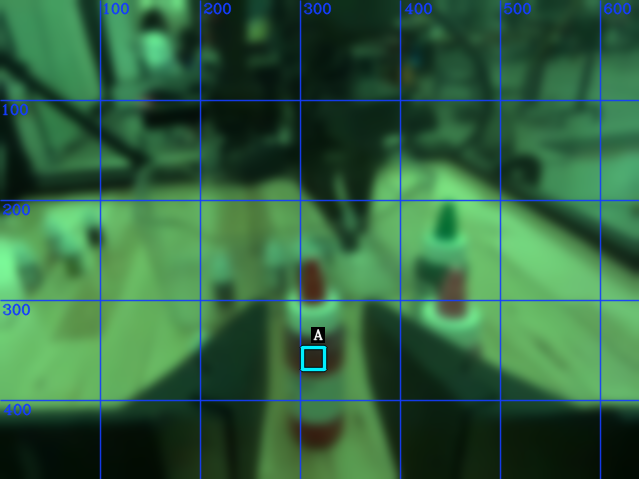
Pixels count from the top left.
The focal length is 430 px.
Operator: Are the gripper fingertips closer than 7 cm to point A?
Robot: no
